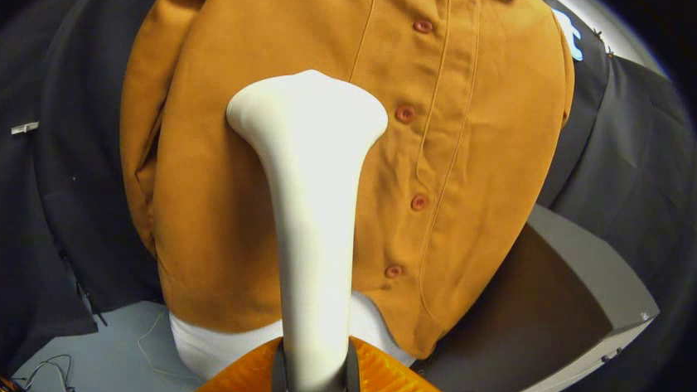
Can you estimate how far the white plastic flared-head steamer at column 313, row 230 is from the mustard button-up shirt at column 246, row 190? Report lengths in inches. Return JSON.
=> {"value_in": 4.1}
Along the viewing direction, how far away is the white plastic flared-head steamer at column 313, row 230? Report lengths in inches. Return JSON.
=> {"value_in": 4.7}
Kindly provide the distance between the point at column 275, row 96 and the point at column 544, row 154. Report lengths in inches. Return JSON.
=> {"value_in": 9.9}
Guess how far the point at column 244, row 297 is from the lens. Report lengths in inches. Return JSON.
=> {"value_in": 8.9}
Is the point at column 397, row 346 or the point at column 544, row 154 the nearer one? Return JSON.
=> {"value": "point at column 544, row 154"}
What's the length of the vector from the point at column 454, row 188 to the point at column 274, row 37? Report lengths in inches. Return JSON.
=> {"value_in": 7.9}
